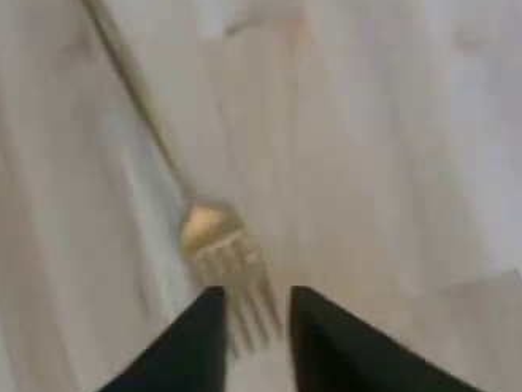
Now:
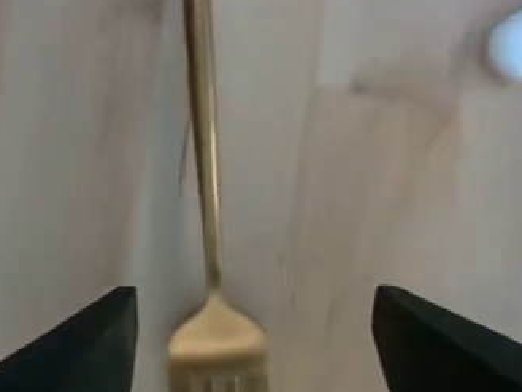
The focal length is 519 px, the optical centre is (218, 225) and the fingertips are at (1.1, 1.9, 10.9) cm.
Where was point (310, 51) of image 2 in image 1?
[191, 22]
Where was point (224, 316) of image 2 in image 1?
[207, 214]
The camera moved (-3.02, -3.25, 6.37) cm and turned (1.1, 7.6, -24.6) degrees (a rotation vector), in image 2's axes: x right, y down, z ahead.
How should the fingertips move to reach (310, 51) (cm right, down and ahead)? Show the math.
In image 1: (191, 22)
Lens distortion: small
Without the rotation = (191, 22) rotated by (-1.1, -7.6, 24.6) degrees = (209, 25)
Shift in x = 209 - 310 = -101 px
Pixels from centre = 209 - 218 = -9 px
Depth = (focal length · move right - pixels from centre · move ahead) / shift = (519 · (-3.02) - (-9) · 6.37) / (-101) = (-1567.38 - (-57.33)) / (-101) = -1510.05 / (-101) = 15.0 cm
Right of the camera = (x - centre x) · depth / focal length = (310 - 218) · 15.0 / 519 = 2.7 cm
Down from the camera = (y - centre y) · depth / focal length = (51 - 225) · 15.0 / 519 = -5.0 cm
From the fingertips = (right, down, depth) - fingertips = (2.7, -5.0, 15.0) - (1.1, 1.9, 10.9) = (1.6, -6.9, 4.1) cm
Between the fingers? no
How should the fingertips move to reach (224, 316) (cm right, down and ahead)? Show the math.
In image 1: (207, 214)
Lens distortion: small
Without the rotation = (207, 214) rotated by (-1.1, -7.6, 24.6) degrees = (143, 205)
Shift in y = 205 - 316 = -111 px
Pixels from centre = 205 - 225 = -20 px
Depth = (focal length · move down - pixels from centre · move ahead) / shift = (519 · (-3.25) - (-20) · 6.37) / (-111) = (-1686.75 - (-127.4)) / (-111) = -1559.35 / (-111) = 14.0 cm
Right of the camera = (x - centre x) · depth / focal length = (224 - 218) · 14.0 / 519 = 0.2 cm
Down from the camera = (y - centre y) · depth / focal length = (316 - 225) · 14.0 / 519 = 2.5 cm
From the fingertips = (right, down, depth) - fingertips = (0.2, 2.5, 14.0) - (1.1, 1.9, 10.9) = (-0.9, 0.6, 3.1) cm
Between the fingers? no
